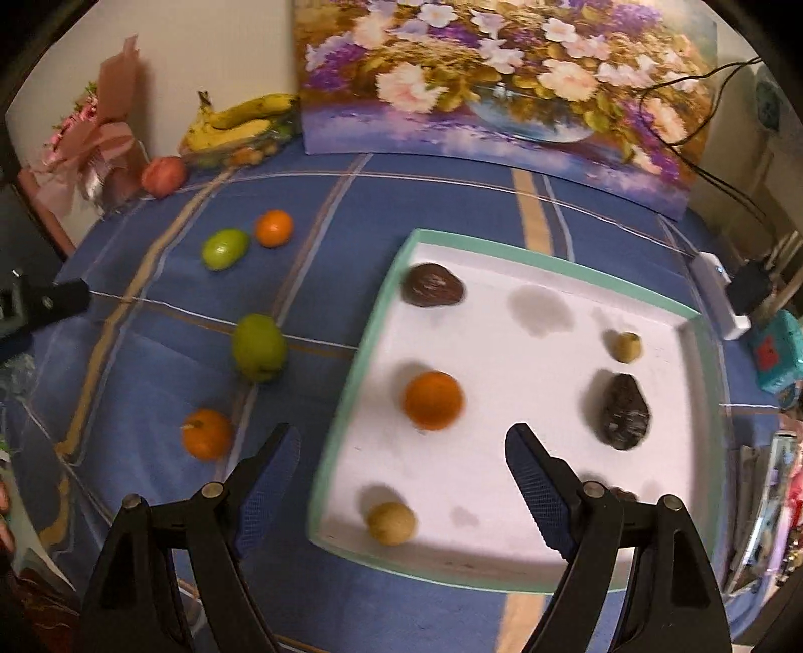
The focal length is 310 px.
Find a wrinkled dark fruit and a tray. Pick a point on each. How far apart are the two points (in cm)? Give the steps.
Wrinkled dark fruit: at (430, 284), depth ≈ 20.8 cm
Tray: at (525, 343), depth ≈ 21.4 cm
Offset across the image ≈ 8.2 cm
Depth offset = 21.4 - 20.8 = 0.6 cm
Distance = sqrt(offset across the image^2 + depth offset^2) = sqrt(8.2^2 + 0.6^2) = 8.2 cm
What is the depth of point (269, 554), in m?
0.149
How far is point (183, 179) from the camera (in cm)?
37.5
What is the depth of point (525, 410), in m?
0.190
